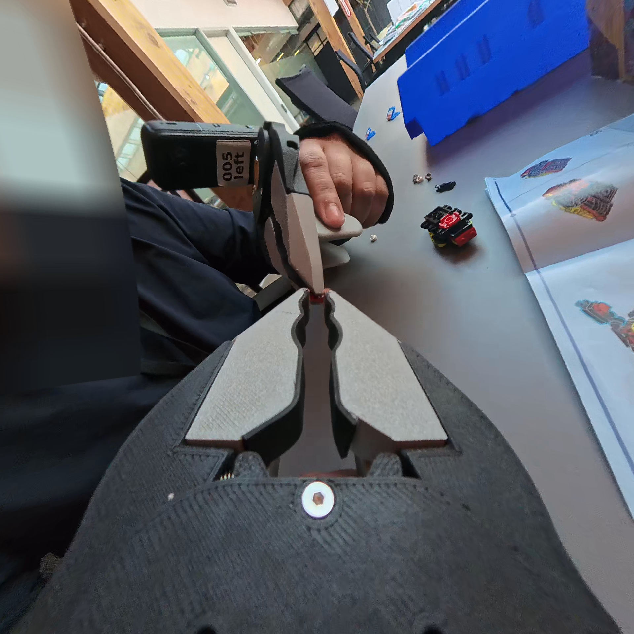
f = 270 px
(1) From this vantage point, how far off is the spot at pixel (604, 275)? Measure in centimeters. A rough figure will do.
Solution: 14 centimeters
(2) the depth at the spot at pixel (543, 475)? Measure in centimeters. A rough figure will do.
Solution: 11 centimeters
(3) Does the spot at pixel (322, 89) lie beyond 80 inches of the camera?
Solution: No
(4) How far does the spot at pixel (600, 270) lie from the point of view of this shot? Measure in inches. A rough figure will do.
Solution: 6 inches
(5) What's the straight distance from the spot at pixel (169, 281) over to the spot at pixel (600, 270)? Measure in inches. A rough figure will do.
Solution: 15 inches
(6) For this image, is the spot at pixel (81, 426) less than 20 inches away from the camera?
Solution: Yes
